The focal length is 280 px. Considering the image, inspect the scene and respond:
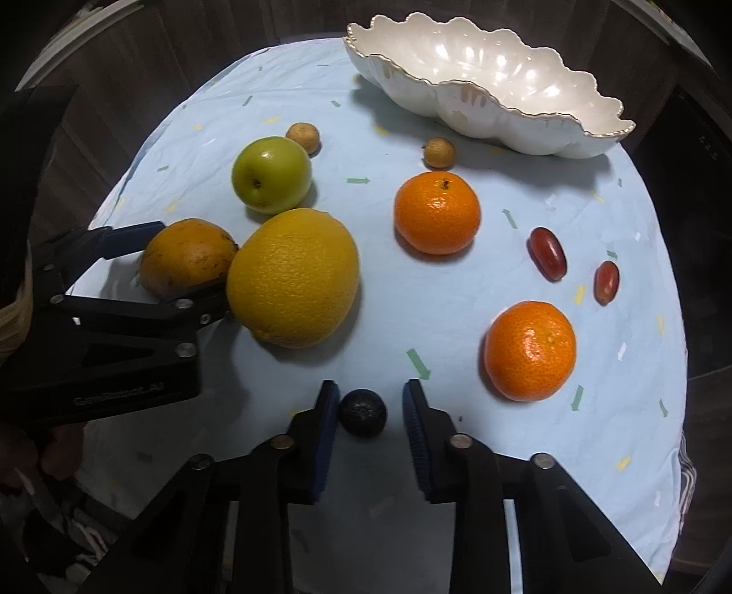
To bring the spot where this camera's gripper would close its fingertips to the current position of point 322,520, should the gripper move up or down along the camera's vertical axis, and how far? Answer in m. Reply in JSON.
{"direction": "down", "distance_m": 0.059}

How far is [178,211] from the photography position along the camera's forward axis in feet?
0.539

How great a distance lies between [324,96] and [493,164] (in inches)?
6.77

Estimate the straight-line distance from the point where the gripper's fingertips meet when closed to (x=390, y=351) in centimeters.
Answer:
2.1

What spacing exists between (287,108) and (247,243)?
0.641 feet

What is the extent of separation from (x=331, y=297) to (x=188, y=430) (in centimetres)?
10.7

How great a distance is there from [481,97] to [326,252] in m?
0.128

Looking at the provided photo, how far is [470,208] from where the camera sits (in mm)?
124

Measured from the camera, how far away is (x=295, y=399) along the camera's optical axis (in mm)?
124

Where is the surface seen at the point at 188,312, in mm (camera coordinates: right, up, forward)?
(-69, 1, 92)

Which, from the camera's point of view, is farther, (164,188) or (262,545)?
(164,188)

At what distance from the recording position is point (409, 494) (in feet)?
0.358

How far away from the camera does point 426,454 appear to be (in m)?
0.073

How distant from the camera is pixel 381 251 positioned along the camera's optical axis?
0.151 m

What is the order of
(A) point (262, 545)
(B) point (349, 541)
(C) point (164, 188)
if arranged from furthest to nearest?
(C) point (164, 188)
(B) point (349, 541)
(A) point (262, 545)

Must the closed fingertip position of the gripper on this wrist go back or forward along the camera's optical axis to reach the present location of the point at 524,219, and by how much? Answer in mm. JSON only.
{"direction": "forward", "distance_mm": 30}

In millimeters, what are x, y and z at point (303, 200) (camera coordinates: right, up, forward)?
(-42, 73, 165)

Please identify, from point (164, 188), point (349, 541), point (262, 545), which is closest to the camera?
point (262, 545)

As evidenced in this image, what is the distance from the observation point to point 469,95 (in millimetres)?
117

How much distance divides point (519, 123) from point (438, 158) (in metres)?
0.061

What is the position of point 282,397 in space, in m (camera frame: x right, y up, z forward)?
(-0.041, -0.039, 0.124)

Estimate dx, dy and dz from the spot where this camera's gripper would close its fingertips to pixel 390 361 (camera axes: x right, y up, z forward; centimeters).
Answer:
(0.9, 1.5, 0.1)

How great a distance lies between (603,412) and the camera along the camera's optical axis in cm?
11.5

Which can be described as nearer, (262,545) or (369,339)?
(262,545)

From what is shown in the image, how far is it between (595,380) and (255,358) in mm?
188

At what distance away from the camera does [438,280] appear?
0.144 m

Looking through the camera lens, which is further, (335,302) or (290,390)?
(290,390)
